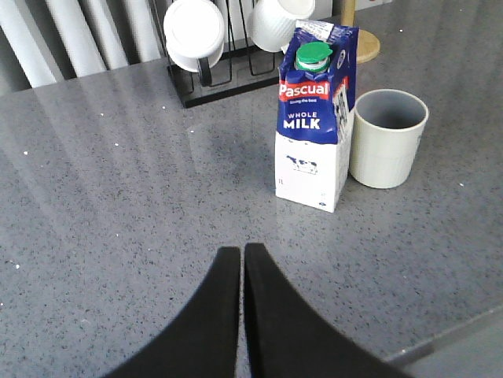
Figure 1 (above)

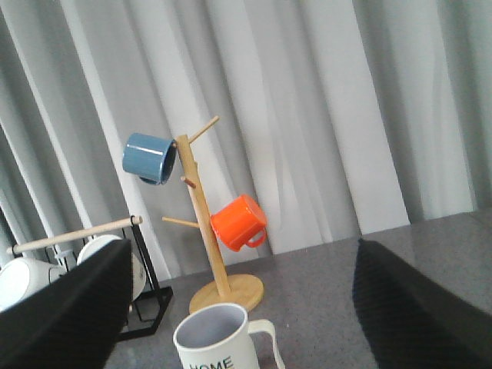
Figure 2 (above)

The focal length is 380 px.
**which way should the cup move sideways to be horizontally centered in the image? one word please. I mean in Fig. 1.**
left

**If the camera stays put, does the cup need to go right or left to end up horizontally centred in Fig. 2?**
right

